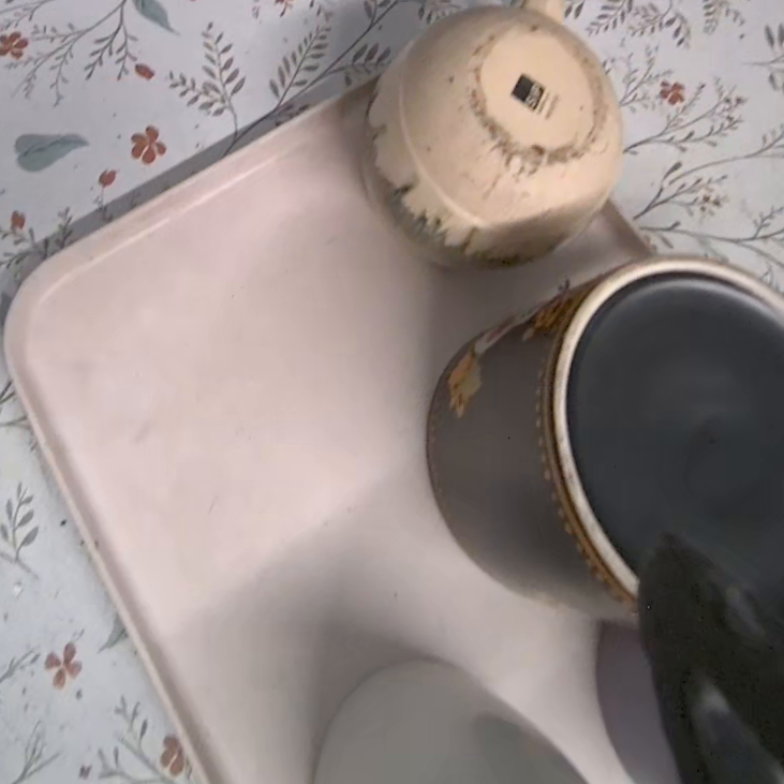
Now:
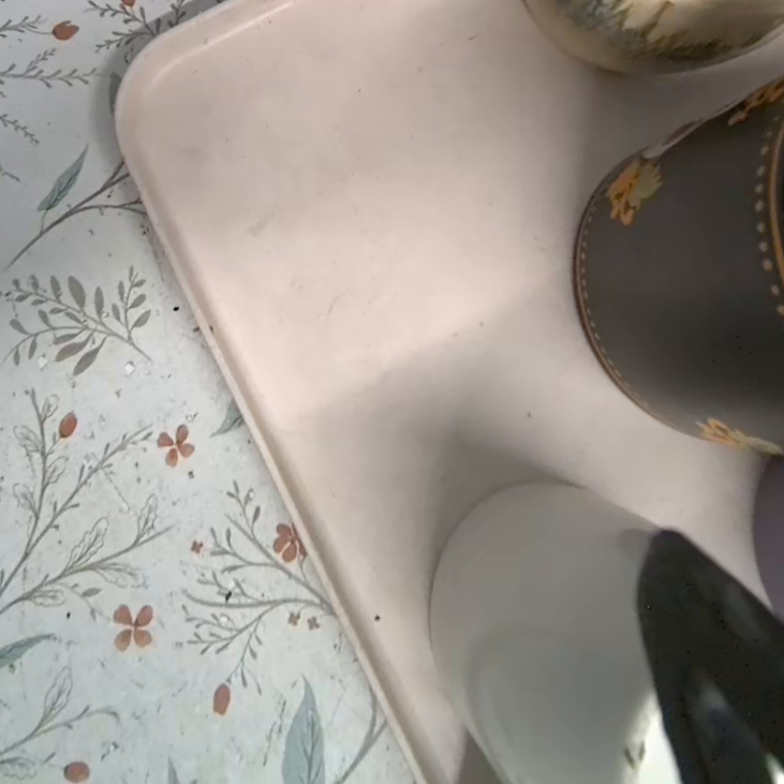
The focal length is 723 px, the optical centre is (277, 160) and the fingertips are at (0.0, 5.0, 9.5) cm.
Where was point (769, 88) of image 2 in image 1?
[547, 311]
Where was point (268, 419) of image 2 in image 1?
[152, 628]
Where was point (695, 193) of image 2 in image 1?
[503, 397]
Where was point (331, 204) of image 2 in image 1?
[209, 406]
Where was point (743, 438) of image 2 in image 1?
[568, 608]
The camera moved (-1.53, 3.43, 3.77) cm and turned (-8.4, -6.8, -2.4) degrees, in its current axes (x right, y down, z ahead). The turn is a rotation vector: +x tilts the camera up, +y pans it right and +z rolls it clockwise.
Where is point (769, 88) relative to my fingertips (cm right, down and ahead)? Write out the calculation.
In image 1: (547, 311)
Lens distortion: small, but non-square pixels can throw off triangulation
Depth ≈ 19.1 cm
Right of the camera = (x - centre x) × depth / focal length = (769 - 277) × 19.1 / 723 = 13.0 cm
Down from the camera = (y - centre y) × depth / focal length = (88 - 160) × 19.1 / 723 = -1.9 cm
From the fingertips = (right, down, depth) - fingertips = (13.0, -1.9, 19.1) - (0.0, 5.0, 9.5) = (13.0, -6.9, 9.6) cm
If I closed now, would that point be between the fingertips? no
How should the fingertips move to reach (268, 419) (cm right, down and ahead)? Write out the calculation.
In image 1: (152, 628)
Lens distortion: small, but non-square pixels can throw off triangulation
Depth ≈ 25.5 cm
Right of the camera ≈ -0.3 cm
Down from the camera ≈ 8.6 cm
From the fingertips = (right, down, depth) - fingertips = (-0.3, 8.6, 25.5) - (0.0, 5.0, 9.5) = (-0.3, 3.6, 16.0) cm
If I closed now, would that point be between the fingertips? no
